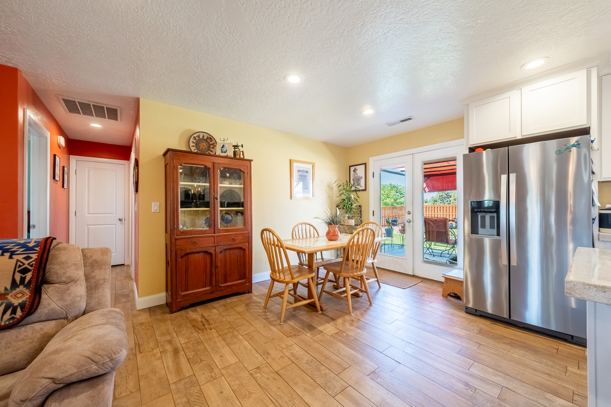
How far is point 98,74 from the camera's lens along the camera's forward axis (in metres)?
2.36

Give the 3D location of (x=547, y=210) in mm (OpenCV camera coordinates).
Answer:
(2166, 63, 2093)

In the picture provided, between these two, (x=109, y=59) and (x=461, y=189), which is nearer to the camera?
(x=109, y=59)

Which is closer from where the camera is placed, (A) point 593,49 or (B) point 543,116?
(A) point 593,49

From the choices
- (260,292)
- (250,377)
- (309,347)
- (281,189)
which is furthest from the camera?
(281,189)

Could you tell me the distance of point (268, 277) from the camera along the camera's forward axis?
395 cm

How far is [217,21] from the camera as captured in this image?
1709 millimetres

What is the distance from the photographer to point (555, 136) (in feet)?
7.61

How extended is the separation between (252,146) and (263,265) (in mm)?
1902

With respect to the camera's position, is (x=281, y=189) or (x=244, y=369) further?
(x=281, y=189)

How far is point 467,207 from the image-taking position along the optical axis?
8.36 ft

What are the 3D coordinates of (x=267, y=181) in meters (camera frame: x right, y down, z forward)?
(-0.62, -0.36, 3.94)

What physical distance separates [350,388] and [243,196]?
248 centimetres

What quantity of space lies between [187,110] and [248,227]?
1729 mm

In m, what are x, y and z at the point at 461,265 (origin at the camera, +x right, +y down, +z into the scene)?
(2.26, 0.89, 3.40)

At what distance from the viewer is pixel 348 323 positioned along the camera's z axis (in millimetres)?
2379

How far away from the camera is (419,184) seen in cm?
387

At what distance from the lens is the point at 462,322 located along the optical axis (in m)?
2.35

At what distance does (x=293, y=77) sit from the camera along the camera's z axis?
2429 mm

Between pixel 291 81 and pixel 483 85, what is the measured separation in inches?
79.8

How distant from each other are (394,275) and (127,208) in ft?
17.1

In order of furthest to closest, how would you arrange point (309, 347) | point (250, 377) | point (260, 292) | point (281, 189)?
point (281, 189), point (260, 292), point (309, 347), point (250, 377)

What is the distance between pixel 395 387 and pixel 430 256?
2.70 m
